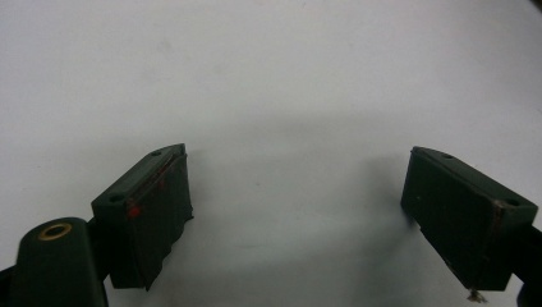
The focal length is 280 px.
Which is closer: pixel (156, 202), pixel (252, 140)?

Of pixel (156, 202) and pixel (252, 140), the one in front from the camera's view is pixel (156, 202).

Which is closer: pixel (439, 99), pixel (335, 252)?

Of pixel (439, 99) and pixel (335, 252), the one in front from the camera's view is pixel (335, 252).

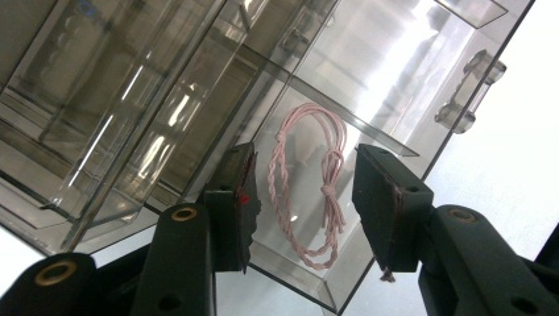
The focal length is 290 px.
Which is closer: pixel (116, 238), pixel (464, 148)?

Of pixel (116, 238) and pixel (464, 148), the one in front from the camera's view is pixel (116, 238).

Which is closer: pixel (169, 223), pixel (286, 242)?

Of pixel (169, 223) and pixel (286, 242), the one in front from the camera's view is pixel (169, 223).

